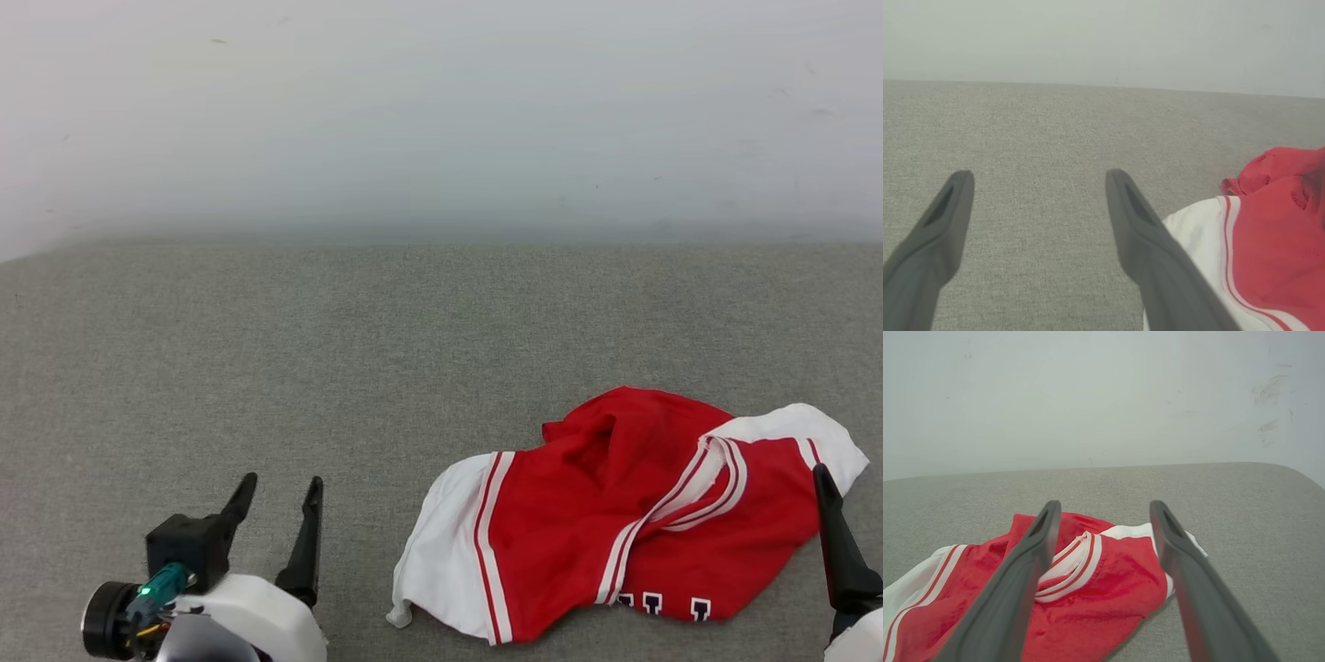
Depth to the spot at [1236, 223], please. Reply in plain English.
The spot at [1236, 223] lies at roughly 23.8 cm from the camera.
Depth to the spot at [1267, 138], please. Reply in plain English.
The spot at [1267, 138] lies at roughly 41.1 cm from the camera.
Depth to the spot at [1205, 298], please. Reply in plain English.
The spot at [1205, 298] lies at roughly 6.9 cm from the camera.
